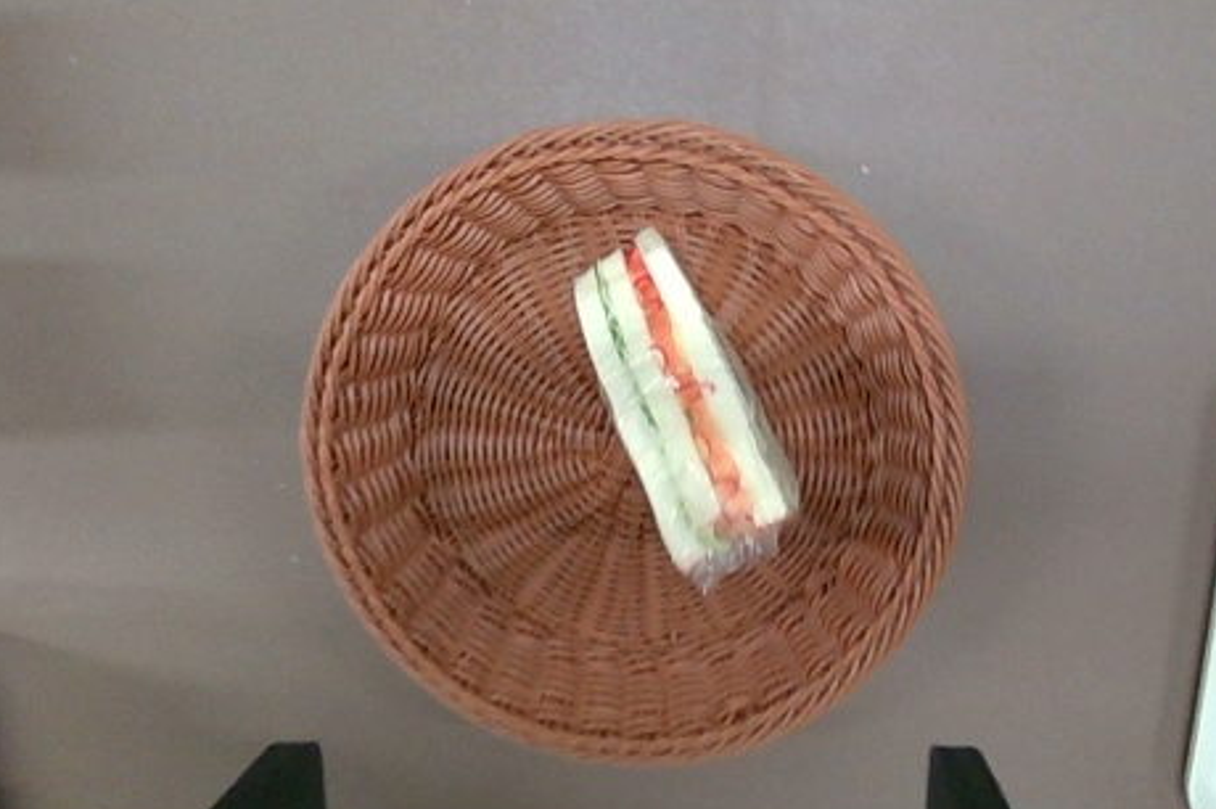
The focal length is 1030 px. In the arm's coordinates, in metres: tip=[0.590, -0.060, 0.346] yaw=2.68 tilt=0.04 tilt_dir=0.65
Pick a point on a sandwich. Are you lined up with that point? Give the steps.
Sandwich: at (685, 411)
Spot straight below the gripper: (686, 446)
Gap right in the picture: about -0.001 m
Gap up in the picture: about 0.011 m
Picture right, in the arm's axes = (cos(yaw), sin(yaw)) = (cos(2.68), sin(2.68)) = (-0.895, 0.445)
Picture up, in the arm's axes = (-sin(yaw), cos(yaw)) = (-0.445, -0.895)
Move = gap right * picture right + gap up * picture up = -0.001 * (-0.895, 0.445) + 0.011 * (-0.445, -0.895) = (-0.004, -0.010) m
New position = tip + move = (0.590, -0.060) + (-0.004, -0.010) = (0.586, -0.070) m
Distance to move = sqrt((-0.004)^2 + (-0.010)^2) = 0.011 m
Lined up (within 0.02 m)? 0.011 < 0.02, so yes
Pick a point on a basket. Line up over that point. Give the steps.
Basket: at (440, 477)
Spot straight below the gripper: (686, 446)
Gap right in the picture: about -0.125 m
Gap up in the picture: about -0.036 m
Picture right, in the arm's axes = (cos(yaw), sin(yaw)) = (cos(2.68), sin(2.68)) = (-0.895, 0.445)
Picture up, in the arm's axes = (-sin(yaw), cos(yaw)) = (-0.445, -0.895)
Move = gap right * picture right + gap up * picture up = -0.125 * (-0.895, 0.445) + (-0.036) * (-0.445, -0.895) = (0.128, -0.023) m
New position = tip + move = (0.590, -0.060) + (0.128, -0.023) = (0.718, -0.083) m
Distance to move = sqrt(0.128^2 + (-0.023)^2) = 0.130 m
Already lined up (within 0.02 m)? 0.130 >= 0.02, so no
